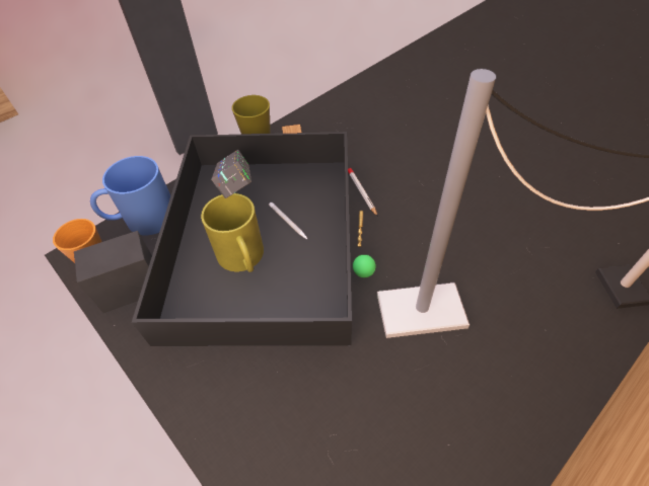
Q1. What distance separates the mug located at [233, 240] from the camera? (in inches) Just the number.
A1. 26.8

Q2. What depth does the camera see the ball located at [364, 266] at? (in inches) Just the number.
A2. 27.8

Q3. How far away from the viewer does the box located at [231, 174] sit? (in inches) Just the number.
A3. 26.6

